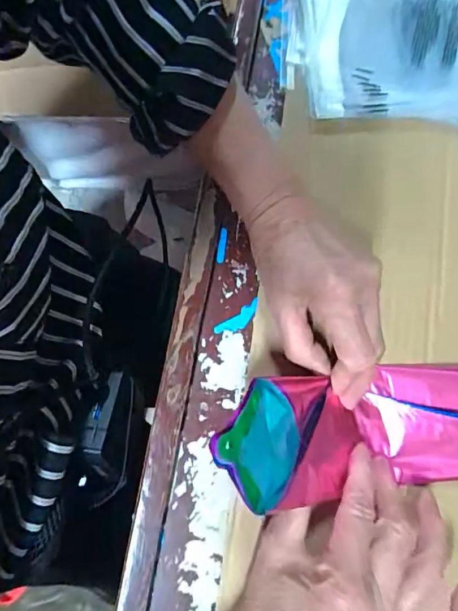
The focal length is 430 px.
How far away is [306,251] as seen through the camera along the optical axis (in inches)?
10.94

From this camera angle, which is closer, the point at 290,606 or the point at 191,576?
the point at 290,606

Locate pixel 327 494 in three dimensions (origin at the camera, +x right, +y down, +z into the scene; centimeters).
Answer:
(6.4, 12.3, 31.2)

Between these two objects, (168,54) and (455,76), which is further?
(455,76)

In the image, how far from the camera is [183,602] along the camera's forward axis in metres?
0.320

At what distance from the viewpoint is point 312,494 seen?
1.007 feet

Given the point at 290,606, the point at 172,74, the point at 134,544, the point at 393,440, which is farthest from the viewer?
the point at 393,440

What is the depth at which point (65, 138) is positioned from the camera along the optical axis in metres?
0.780

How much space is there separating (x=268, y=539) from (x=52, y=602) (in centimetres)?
73.0

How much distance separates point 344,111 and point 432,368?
0.711ft

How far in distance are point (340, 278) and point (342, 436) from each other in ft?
0.420

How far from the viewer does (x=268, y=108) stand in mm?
364

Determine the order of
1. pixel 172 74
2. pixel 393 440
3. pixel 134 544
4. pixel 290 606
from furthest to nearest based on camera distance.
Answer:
pixel 393 440 > pixel 134 544 > pixel 290 606 > pixel 172 74

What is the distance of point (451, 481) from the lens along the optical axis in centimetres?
34.4

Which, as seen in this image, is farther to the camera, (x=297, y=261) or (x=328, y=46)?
(x=328, y=46)

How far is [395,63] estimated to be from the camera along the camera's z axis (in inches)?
14.26

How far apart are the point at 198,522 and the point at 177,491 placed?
2.6 centimetres

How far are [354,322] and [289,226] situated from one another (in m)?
0.074

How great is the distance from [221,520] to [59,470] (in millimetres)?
120

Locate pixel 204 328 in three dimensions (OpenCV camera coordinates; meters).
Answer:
(-0.020, 0.016, 0.339)

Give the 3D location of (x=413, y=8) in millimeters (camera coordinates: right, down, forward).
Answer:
(163, -265, 370)

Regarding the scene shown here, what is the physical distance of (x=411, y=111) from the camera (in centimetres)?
36.0

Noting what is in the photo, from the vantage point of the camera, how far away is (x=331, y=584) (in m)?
0.263
